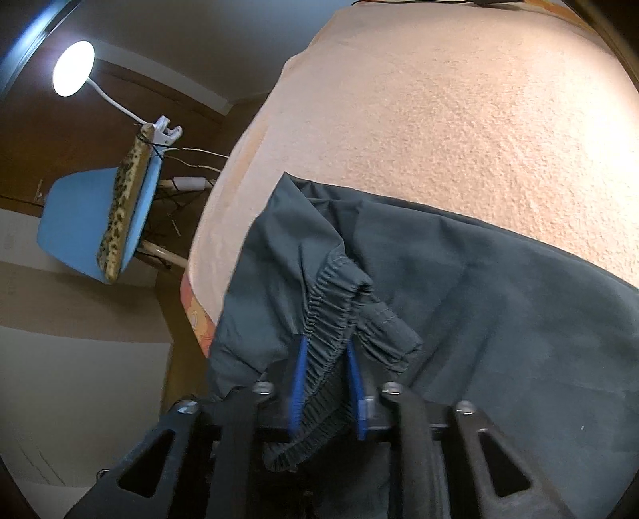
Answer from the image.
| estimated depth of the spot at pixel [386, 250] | 11.9 centimetres |
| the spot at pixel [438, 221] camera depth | 10.7 centimetres |
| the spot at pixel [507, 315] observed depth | 8.2 centimetres |
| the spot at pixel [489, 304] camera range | 8.8 centimetres |
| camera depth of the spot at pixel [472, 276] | 9.4 centimetres |
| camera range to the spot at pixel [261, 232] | 15.9 centimetres |
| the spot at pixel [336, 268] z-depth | 11.3 centimetres |
